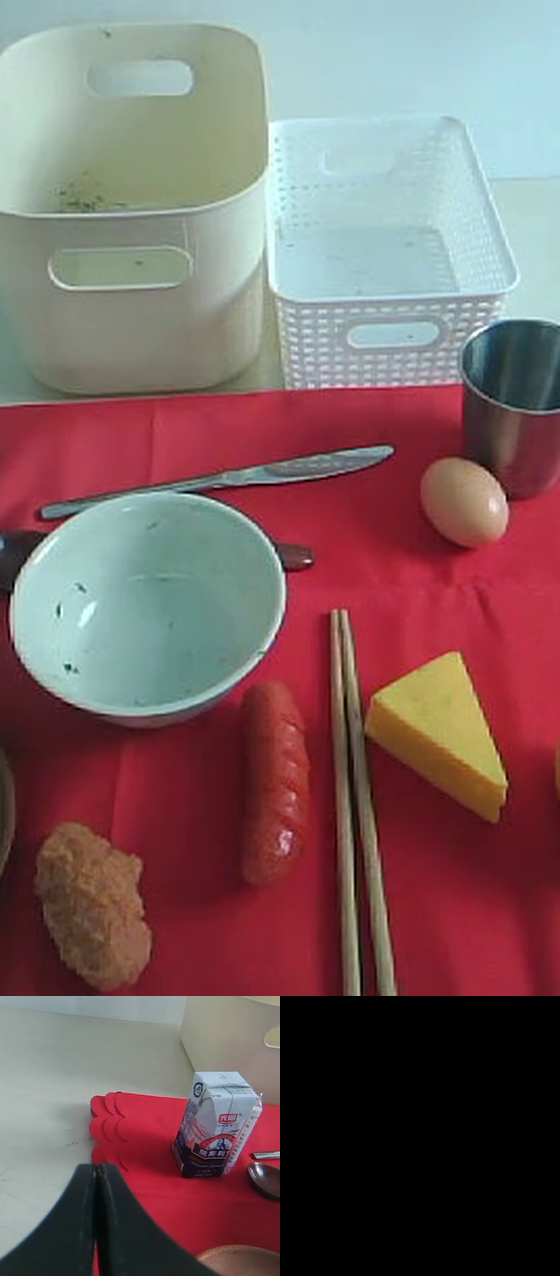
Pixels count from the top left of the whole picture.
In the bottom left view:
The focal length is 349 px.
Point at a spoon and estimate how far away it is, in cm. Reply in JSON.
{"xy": [278, 1182], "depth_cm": 35.2}
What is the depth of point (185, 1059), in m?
0.574
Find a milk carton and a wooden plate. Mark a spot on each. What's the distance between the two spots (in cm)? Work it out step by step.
Milk carton: at (217, 1122), depth: about 30.3 cm
Wooden plate: at (257, 1265), depth: about 27.7 cm
Gap across the image: about 11.1 cm
Depth gap = 30.3 - 27.7 = 2.6 cm
Total distance = sqrt(gap across the image^2 + depth gap^2) = sqrt(11.1^2 + 2.6^2) = 11.4 cm
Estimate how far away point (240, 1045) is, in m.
0.429
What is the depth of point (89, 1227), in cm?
7.9
